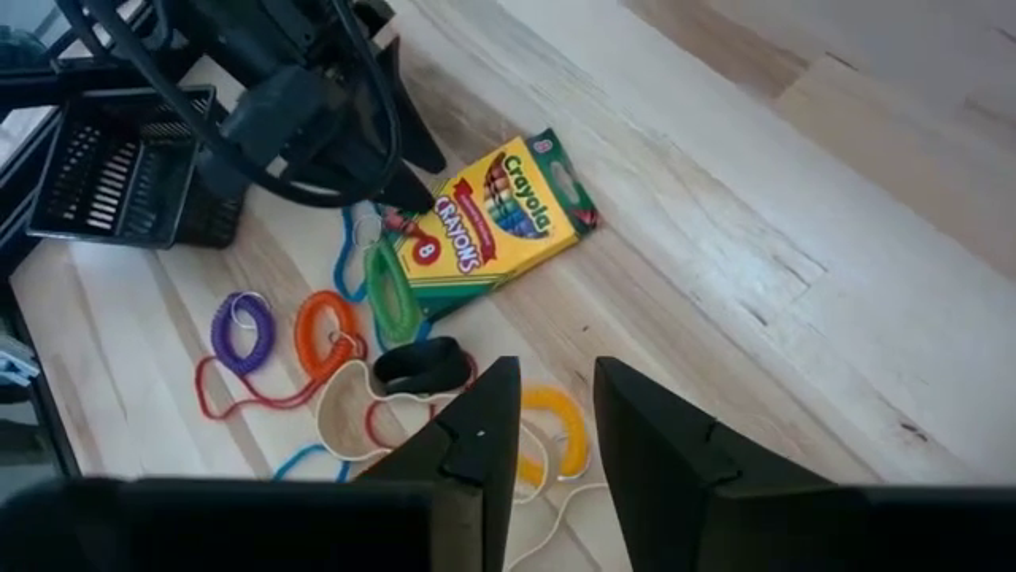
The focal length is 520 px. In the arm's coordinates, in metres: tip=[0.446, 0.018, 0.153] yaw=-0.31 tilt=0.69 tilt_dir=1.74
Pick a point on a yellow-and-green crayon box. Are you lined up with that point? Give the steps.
Yellow-and-green crayon box: pixel (513, 213)
Where the gripper would land if lowered vertically: (647, 400)
Offset right in the picture ~ -0.064 m
Offset up in the picture ~ 0.100 m
Picture right, in the arm's axes = (cos(yaw), sin(yaw)) = (cos(-0.31), sin(-0.31)) = (0.952, -0.305)
Picture up, in the arm's axes = (-sin(yaw), cos(yaw)) = (0.305, 0.952)
Move = offset right * picture right + offset up * picture up = -0.064 * (0.952, -0.305) + 0.100 * (0.305, 0.952) = (-0.030, 0.115) m
Goal = tip + move = (0.446, 0.018) + (-0.030, 0.115) = (0.416, 0.133) m
Length of the move = sqrt((-0.030)**2 + 0.115**2) = 0.119 m
Lined up (within 0.02 m)? 0.119 >= 0.02, so no
